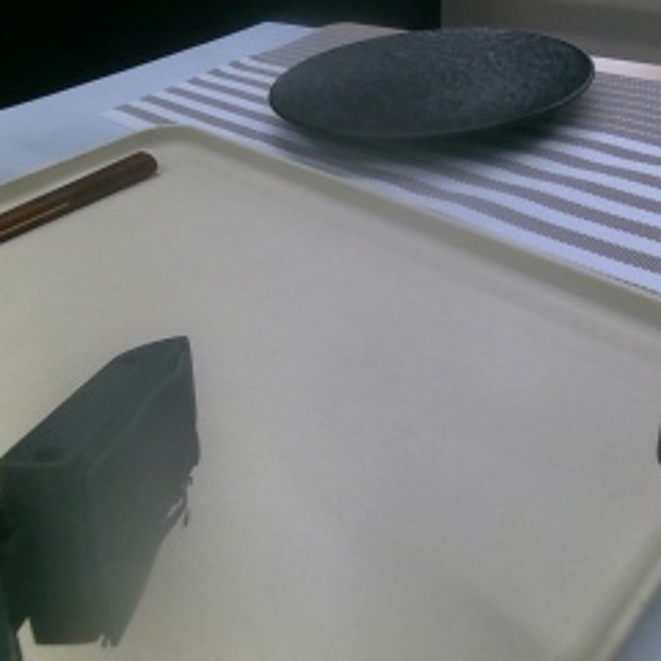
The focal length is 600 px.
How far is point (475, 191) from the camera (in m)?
0.304
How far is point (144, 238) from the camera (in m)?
0.300
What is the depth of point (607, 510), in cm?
15.8
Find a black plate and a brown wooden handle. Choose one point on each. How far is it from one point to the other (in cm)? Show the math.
Black plate: pixel (433, 84), depth ≈ 41.6 cm
Brown wooden handle: pixel (133, 169), depth ≈ 35.1 cm
Offset in the image plane ≈ 19.8 cm
Depth offset = 41.6 - 35.1 = 6.5 cm
Straight-line distance = √(offset in the image plane² + depth offset²) = √(19.8² + 6.5²) = 20.8 cm
